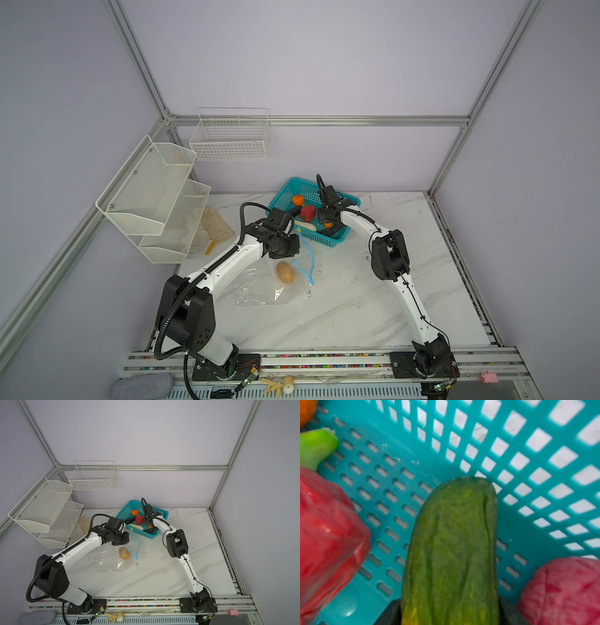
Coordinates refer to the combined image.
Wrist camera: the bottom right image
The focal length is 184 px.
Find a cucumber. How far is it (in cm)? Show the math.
Pixel: (451, 538)
Endpoints: (404, 574), (496, 574)
Size in pixels = 496 - 404 = 92 px
Physical size ≈ 4.0 cm
Depth = focal length × physical size / size in pixels = 184 × 4.0 / 92 = 8.0 cm
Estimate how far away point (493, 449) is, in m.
0.09
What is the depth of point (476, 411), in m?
0.07
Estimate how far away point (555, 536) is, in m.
0.10
